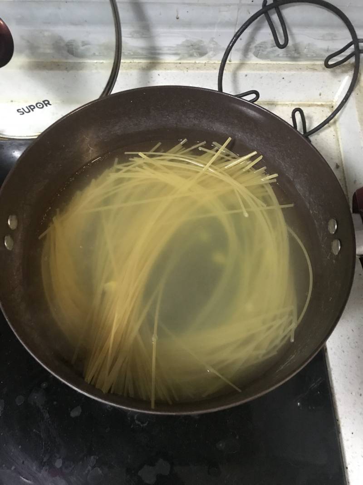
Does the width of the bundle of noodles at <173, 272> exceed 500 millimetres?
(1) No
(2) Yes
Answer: (1)
